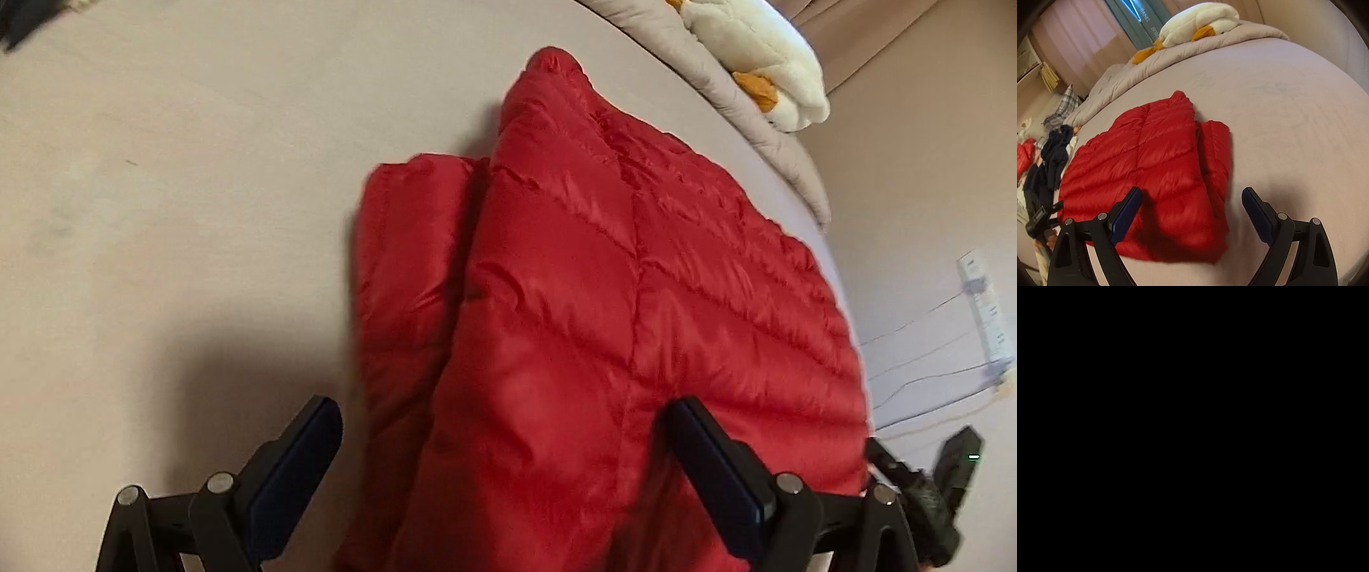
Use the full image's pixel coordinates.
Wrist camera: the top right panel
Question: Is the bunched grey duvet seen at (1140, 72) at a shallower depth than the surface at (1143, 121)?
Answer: Nope.

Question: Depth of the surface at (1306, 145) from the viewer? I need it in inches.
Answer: 6 in.

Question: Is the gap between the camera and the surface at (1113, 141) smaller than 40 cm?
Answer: Yep.

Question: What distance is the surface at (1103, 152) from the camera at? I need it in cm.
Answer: 16 cm.

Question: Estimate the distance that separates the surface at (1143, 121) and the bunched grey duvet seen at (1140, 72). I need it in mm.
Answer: 559 mm.

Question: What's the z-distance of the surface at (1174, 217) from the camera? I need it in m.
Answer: 0.10 m.

